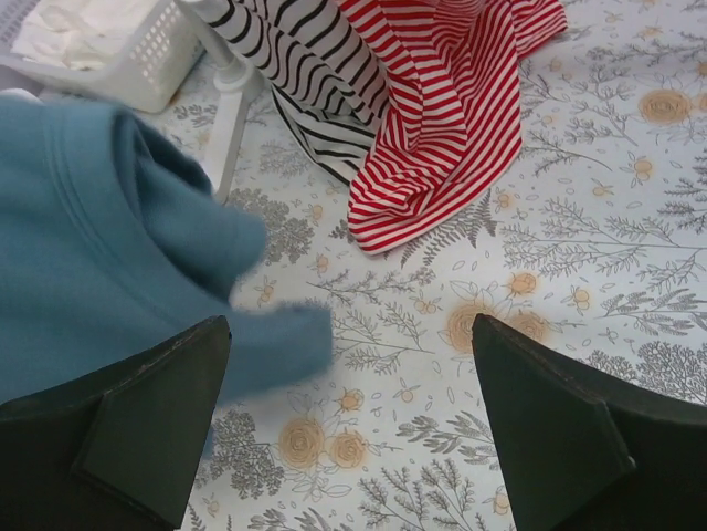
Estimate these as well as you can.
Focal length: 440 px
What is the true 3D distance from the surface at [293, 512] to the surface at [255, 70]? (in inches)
Somewhere around 18.7in.
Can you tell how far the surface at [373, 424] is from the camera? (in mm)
It's 351mm away.
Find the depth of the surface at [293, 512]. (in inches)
Around 13.5in.
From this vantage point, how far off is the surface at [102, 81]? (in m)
0.525m.
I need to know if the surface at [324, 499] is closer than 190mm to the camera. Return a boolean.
False
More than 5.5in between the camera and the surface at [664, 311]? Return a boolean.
True
